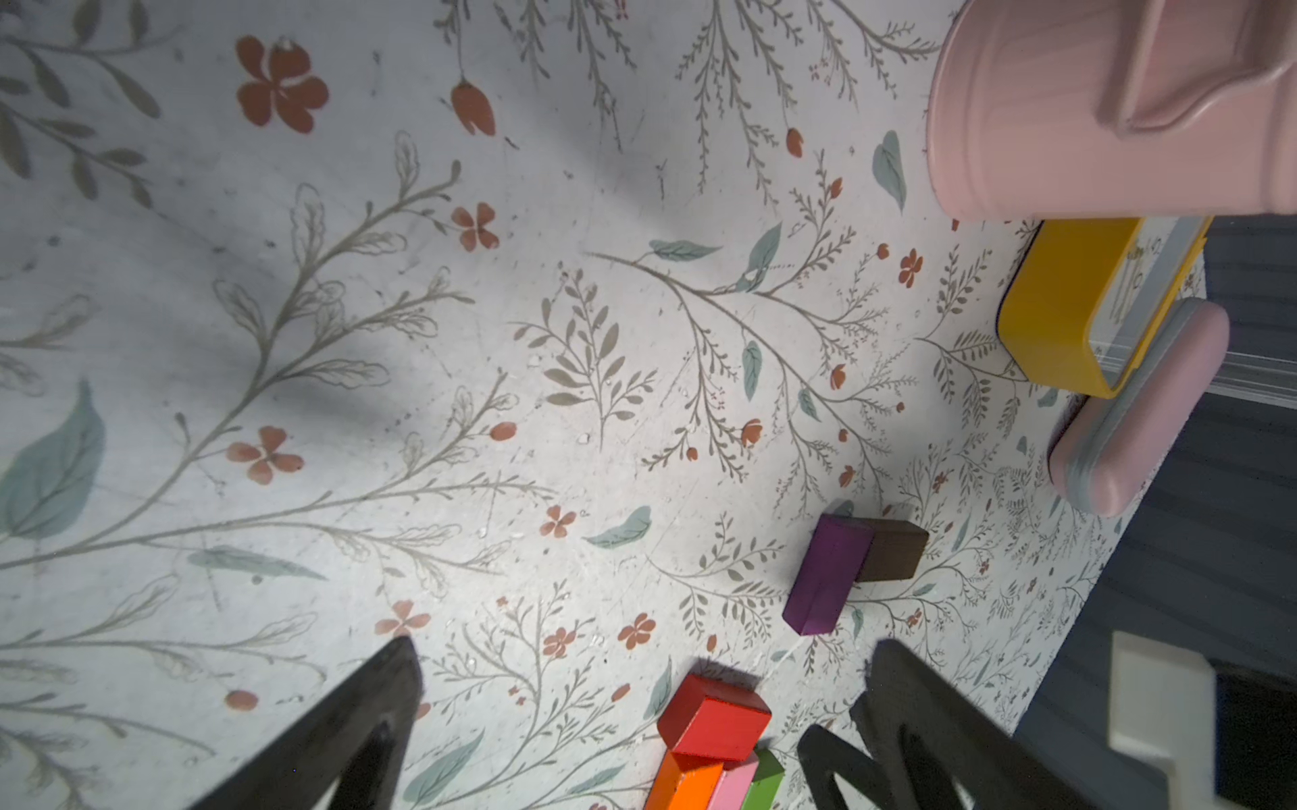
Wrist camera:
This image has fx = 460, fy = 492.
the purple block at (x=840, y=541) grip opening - 29 millimetres.
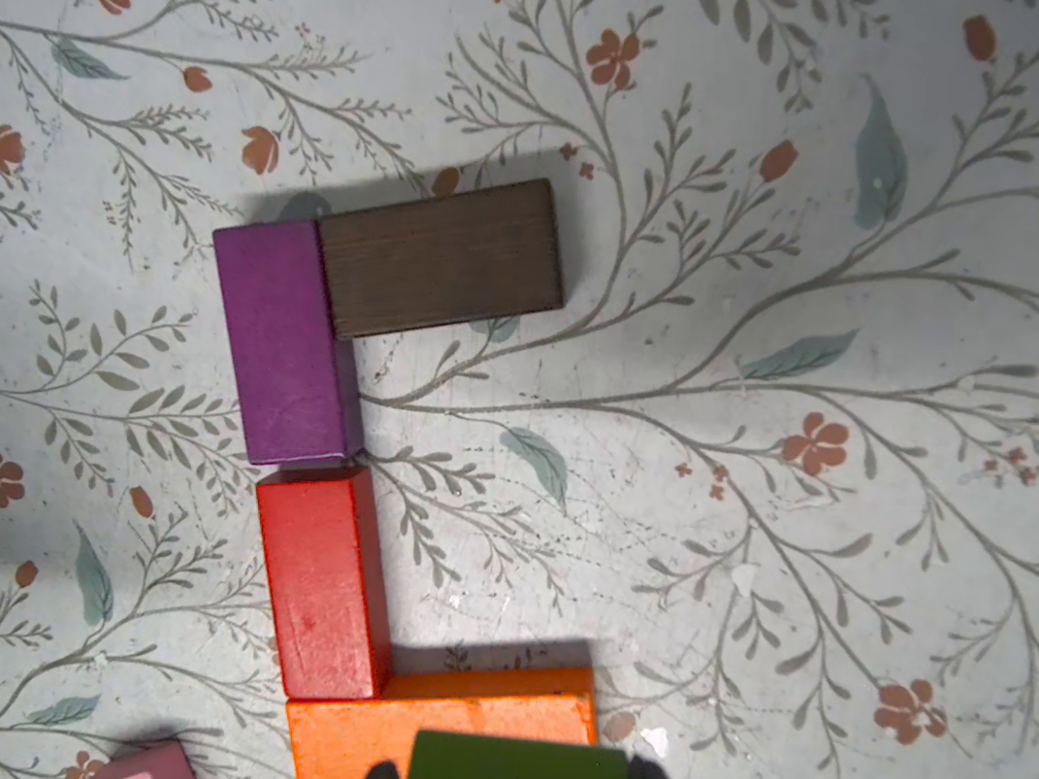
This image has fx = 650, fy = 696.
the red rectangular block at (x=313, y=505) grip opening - 31 millimetres.
